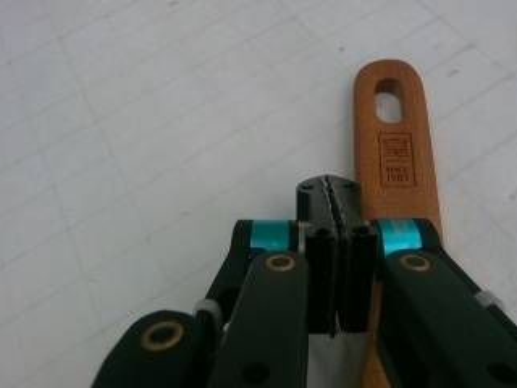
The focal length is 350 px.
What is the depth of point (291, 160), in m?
0.125
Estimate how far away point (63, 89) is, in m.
0.151
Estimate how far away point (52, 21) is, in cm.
17.1
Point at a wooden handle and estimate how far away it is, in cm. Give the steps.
Position in the image: (393, 146)
Endpoints: (354, 153), (430, 144)
Span in the image = √((430 − 354)² + (153 − 144)²) = 77 px
Real span ≈ 2.4 cm
Depth = focal length × real span ÷ span in the image = 350 × 2.4 ÷ 77 = 10.9 cm
